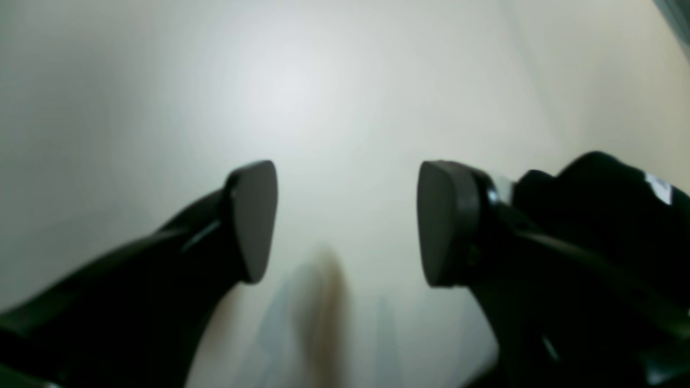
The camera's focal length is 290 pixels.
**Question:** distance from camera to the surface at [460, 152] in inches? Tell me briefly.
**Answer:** Looks like 9.3 inches.

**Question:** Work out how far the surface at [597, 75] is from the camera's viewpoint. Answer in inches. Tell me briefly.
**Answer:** Around 12.7 inches.

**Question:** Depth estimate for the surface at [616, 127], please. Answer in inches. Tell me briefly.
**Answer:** 12.7 inches, roughly.

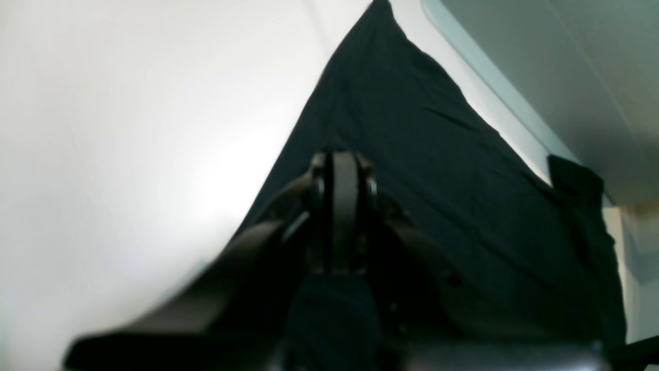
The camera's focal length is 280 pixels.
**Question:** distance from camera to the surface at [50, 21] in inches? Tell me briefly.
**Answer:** Looks like 6.7 inches.

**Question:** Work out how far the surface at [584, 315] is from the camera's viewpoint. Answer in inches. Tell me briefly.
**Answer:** Around 17.3 inches.

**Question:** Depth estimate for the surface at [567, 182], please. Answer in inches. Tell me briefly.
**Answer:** 20.0 inches, roughly.

